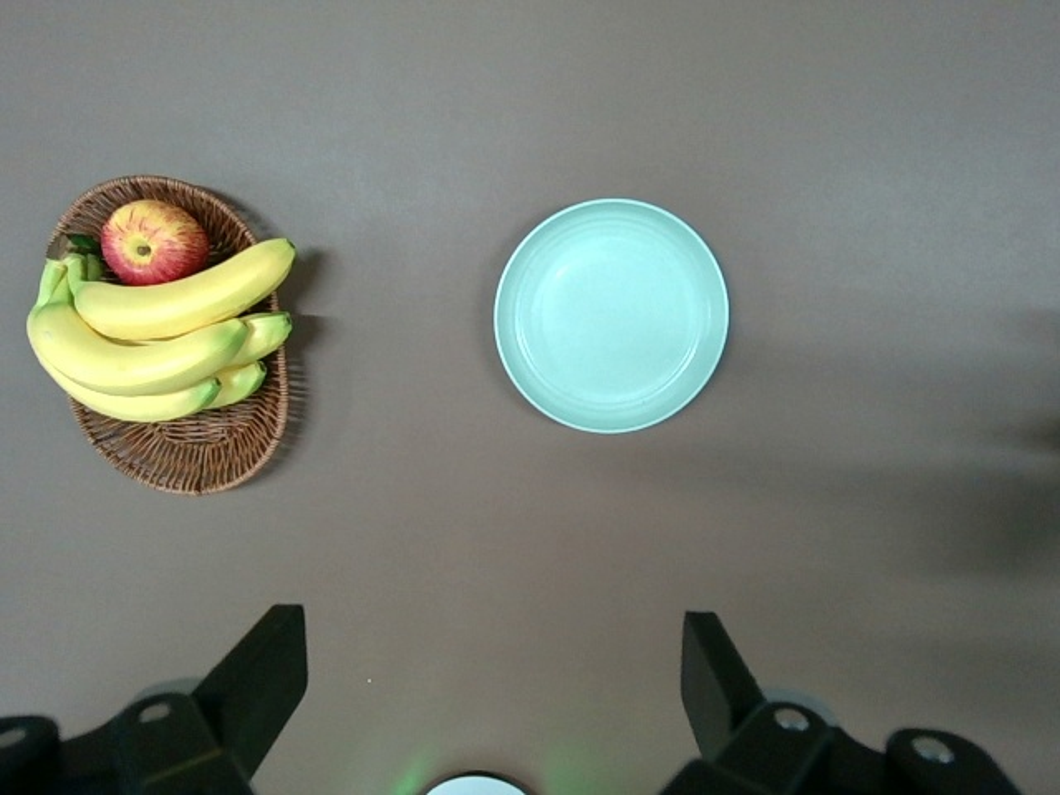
How far is the mint-green plate at (610,315) located from the wicker basket at (181,448)?
[1] 848 millimetres
[2] 210 millimetres
[3] 422 millimetres
3

What would you say the width of the mint-green plate is?
[1] 203 millimetres
[2] 54 millimetres
[3] 105 millimetres
[4] 394 millimetres
1

distance from camera to the wicker basket?
[1] 206 millimetres
[2] 606 millimetres
[3] 353 millimetres
2

